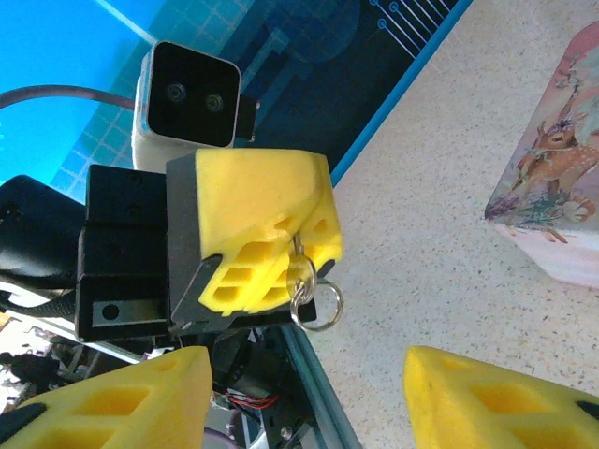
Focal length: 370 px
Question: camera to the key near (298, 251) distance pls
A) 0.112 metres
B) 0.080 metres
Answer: A

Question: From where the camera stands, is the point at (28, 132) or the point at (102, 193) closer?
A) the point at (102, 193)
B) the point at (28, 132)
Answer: A

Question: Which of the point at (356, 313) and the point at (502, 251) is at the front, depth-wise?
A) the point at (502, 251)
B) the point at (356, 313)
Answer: A

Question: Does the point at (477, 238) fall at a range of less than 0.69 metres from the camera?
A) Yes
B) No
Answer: A

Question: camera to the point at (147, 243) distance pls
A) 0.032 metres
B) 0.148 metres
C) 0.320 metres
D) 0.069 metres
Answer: B

